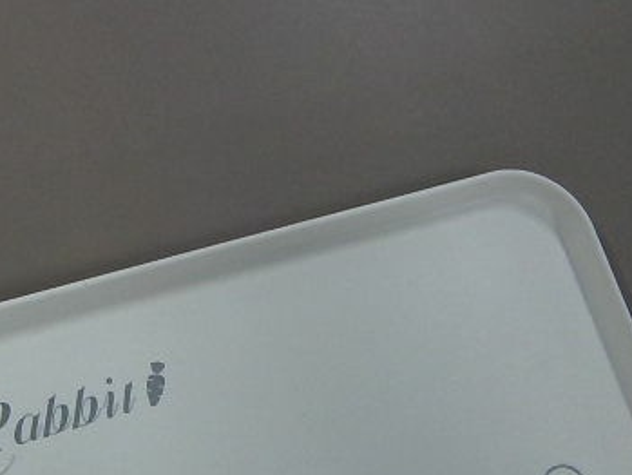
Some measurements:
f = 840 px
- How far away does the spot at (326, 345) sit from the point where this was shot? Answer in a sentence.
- That's 0.347 metres.
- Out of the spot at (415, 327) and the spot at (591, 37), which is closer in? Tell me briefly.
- Going with the spot at (415, 327).
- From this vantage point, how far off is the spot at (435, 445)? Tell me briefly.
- Roughly 0.346 metres from the viewpoint.
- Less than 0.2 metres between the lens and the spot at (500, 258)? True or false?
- false
